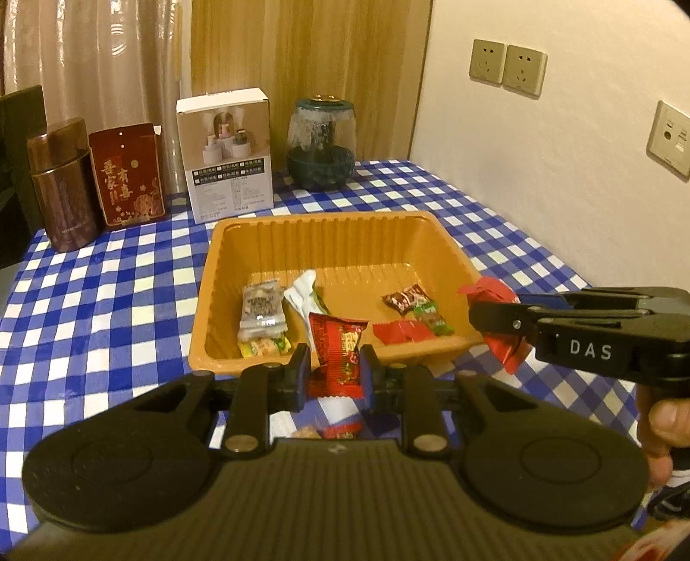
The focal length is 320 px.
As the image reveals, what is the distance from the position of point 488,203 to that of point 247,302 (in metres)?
0.516

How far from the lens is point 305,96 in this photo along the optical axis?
1.827ft

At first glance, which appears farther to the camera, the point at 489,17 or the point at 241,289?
the point at 489,17

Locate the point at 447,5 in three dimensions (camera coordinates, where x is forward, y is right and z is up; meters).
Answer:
(0.490, 0.243, 0.583)

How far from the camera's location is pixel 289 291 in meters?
0.352

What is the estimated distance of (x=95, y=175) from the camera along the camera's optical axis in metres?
0.367

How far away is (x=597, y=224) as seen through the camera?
1.275ft

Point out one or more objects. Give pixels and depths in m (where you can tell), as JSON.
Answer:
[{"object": "brown tin", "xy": [61, 186]}, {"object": "glass jar", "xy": [321, 143]}, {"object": "orange plastic tray", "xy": [345, 225], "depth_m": 0.386}, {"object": "red box", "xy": [127, 173], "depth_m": 0.392}, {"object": "red snack packet", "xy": [339, 350], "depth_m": 0.153}, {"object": "white carton", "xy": [229, 156], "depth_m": 0.430}]

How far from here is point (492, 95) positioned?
0.499 meters

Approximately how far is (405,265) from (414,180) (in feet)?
1.034

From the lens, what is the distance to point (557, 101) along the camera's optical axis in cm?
38.6

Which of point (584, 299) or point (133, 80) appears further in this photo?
point (133, 80)

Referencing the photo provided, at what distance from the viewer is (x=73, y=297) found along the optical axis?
31.3 cm

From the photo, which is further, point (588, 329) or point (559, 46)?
point (559, 46)

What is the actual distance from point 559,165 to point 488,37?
0.945 feet

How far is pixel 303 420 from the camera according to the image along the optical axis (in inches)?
9.79

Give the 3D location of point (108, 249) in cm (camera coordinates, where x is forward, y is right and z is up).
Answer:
(39.5, -34.3, 3.5)

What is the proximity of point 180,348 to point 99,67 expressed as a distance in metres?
1.337
